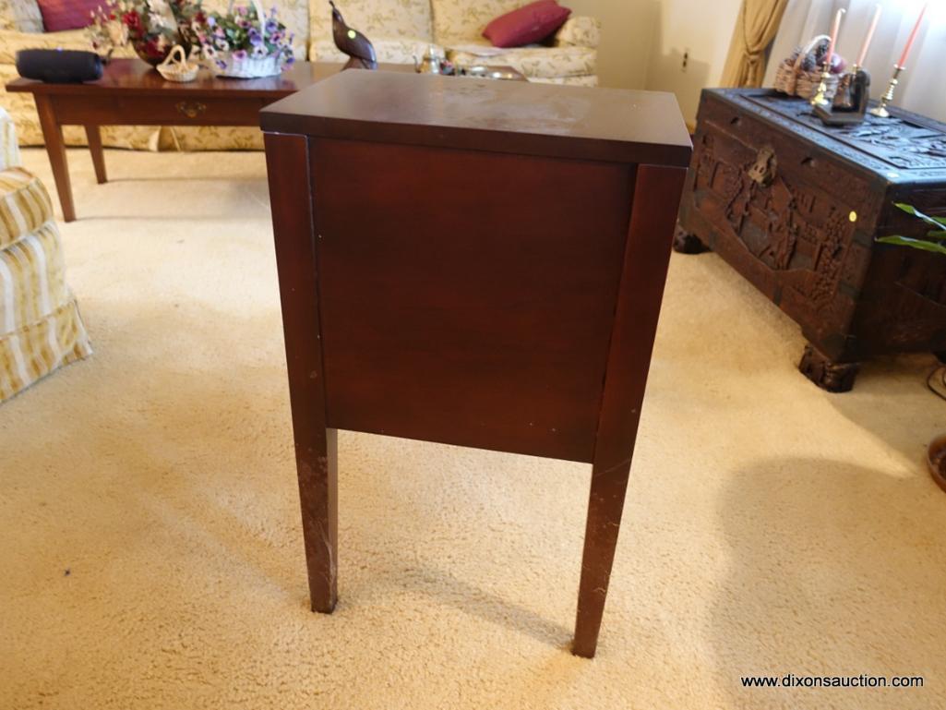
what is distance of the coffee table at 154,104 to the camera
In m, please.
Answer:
Roughly 2.577 meters from the viewpoint.
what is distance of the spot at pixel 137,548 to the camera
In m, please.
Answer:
Roughly 1.687 meters from the viewpoint.
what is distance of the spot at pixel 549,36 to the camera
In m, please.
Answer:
Roughly 3.572 meters from the viewpoint.
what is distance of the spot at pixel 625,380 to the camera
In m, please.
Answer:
Roughly 1.385 meters from the viewpoint.
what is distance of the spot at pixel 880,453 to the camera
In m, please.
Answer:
Roughly 1.959 meters from the viewpoint.
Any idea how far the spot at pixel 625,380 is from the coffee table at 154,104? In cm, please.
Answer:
roughly 172.6 centimeters
